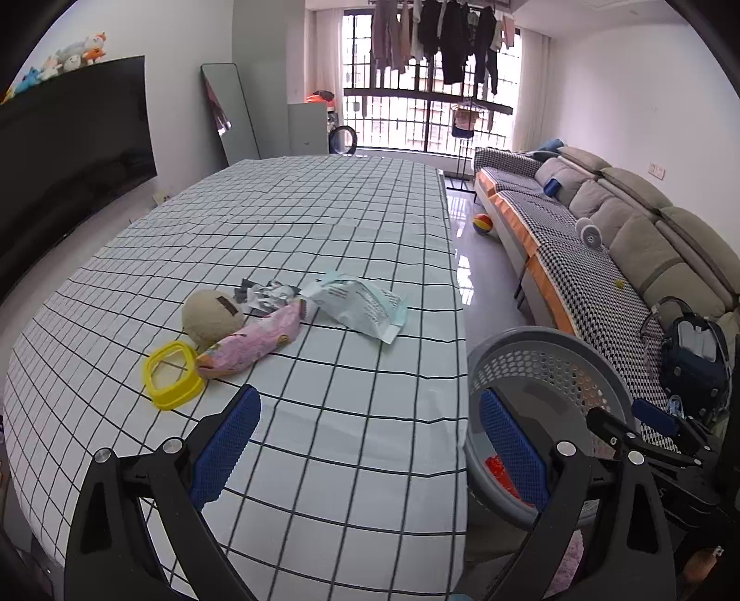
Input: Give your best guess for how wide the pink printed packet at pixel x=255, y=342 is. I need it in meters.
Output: 0.035 m
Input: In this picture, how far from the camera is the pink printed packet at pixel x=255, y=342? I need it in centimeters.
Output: 25.2 cm
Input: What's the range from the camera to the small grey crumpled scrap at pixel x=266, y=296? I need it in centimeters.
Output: 30.6 cm
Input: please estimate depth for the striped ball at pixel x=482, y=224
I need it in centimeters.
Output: 209.8 cm
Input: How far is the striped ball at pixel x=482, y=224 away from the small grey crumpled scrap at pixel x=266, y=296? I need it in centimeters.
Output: 217.1 cm
